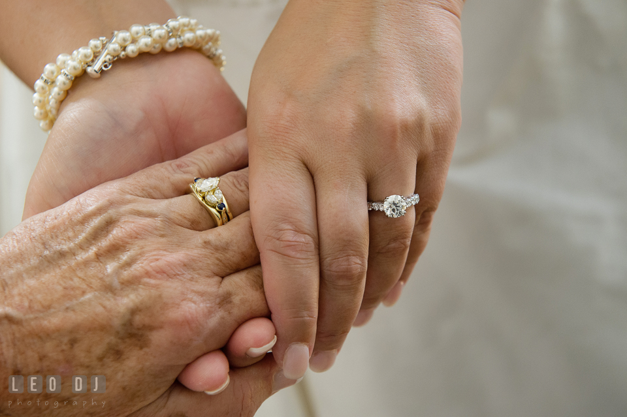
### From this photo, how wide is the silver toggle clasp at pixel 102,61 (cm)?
I'd put it at 0.6 centimetres.

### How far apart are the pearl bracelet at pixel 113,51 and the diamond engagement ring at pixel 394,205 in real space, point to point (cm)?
I get 11.4 centimetres.

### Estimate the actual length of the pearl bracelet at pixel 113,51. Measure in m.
It measures roughly 0.068 metres.

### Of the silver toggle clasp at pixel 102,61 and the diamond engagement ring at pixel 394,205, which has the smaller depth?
The diamond engagement ring is nearer.

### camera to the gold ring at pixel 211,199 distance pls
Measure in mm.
Maybe 200 millimetres.

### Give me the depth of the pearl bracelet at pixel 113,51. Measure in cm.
That's 21.6 centimetres.

